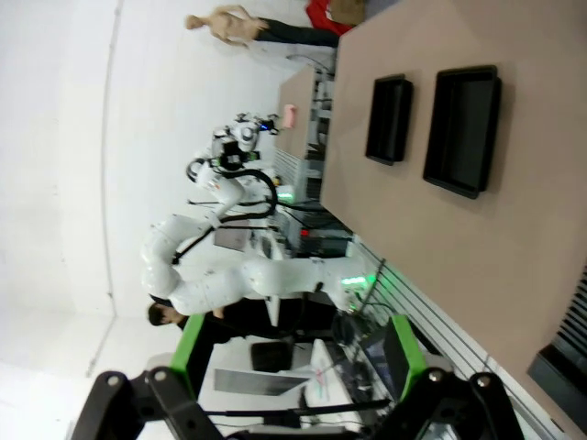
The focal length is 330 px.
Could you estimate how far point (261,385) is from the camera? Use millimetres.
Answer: Point (261,385) lies at roughly 1236 mm from the camera.
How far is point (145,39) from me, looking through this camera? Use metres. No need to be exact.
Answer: Seen from the camera, point (145,39) lies at a depth of 2.89 m.
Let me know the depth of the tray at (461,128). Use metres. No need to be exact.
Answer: The tray at (461,128) appears at a camera distance of 0.46 m.
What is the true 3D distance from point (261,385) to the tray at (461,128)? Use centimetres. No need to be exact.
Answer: Going straight from point (261,385) to the tray at (461,128) covers 119 cm.
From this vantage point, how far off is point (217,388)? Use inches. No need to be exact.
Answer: Point (217,388) has a depth from the camera of 50 in.
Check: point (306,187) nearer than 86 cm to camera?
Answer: no
